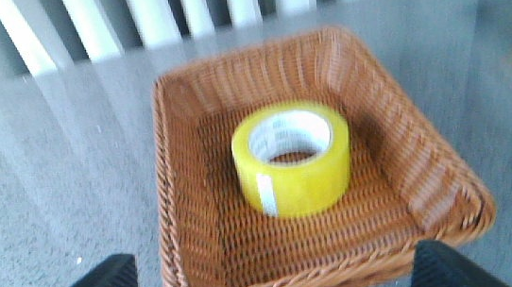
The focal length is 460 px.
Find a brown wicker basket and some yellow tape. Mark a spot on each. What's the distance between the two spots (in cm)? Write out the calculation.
Brown wicker basket: pixel (239, 263), depth ≈ 38.6 cm
Yellow tape: pixel (282, 189), depth ≈ 39.7 cm
Offset in the image plane ≈ 7.1 cm
Depth offset = 39.7 − 38.6 = 1.1 cm
Total distance = √(offset in the image plane² + depth offset²) = √(7.1² + 1.1²) = 7.2 cm
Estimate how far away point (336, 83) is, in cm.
55.2
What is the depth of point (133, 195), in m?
0.485
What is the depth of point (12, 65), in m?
0.729
